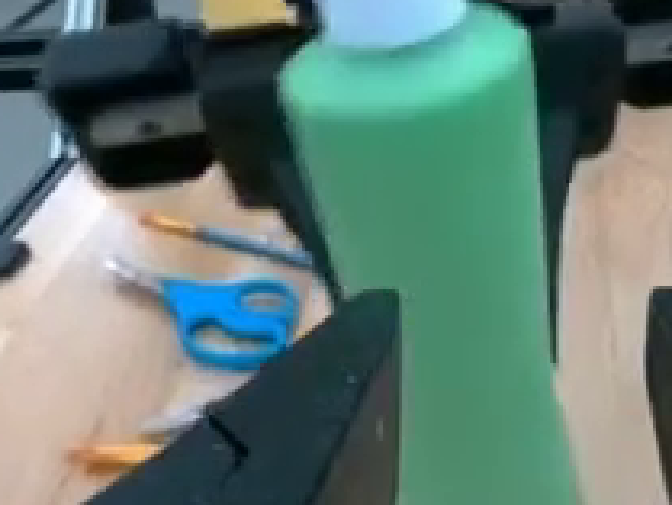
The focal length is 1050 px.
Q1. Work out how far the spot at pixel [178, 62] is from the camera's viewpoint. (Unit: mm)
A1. 252mm

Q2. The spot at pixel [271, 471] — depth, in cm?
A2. 6.9cm

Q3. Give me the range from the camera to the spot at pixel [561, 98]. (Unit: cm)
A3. 24.2cm

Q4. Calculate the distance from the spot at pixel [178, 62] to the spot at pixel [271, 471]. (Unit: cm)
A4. 19.6cm

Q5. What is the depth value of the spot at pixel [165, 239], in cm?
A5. 56.6cm

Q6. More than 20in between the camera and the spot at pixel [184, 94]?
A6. no

